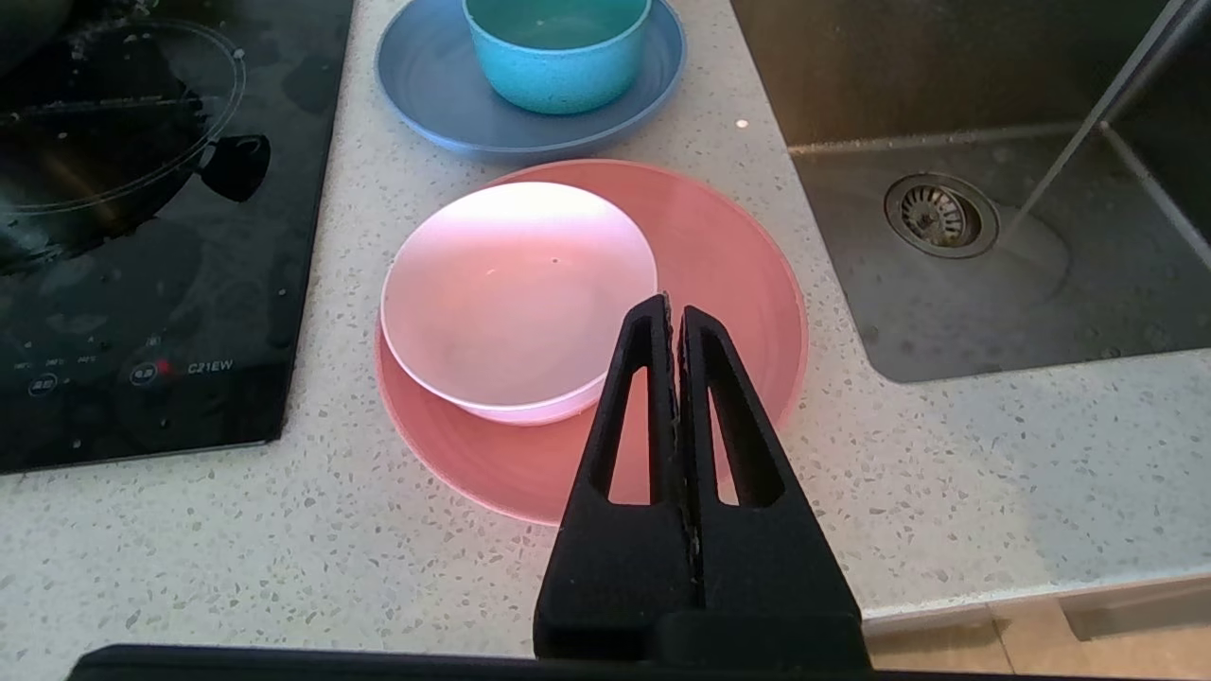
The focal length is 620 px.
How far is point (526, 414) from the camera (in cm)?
27.4
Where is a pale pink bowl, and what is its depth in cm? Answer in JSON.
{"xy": [523, 270], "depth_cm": 32.8}
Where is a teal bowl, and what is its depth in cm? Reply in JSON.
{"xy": [552, 62], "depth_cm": 36.0}
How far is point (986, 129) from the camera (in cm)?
71.6
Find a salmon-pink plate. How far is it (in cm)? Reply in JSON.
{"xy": [506, 464], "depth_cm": 28.3}
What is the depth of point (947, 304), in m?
0.592
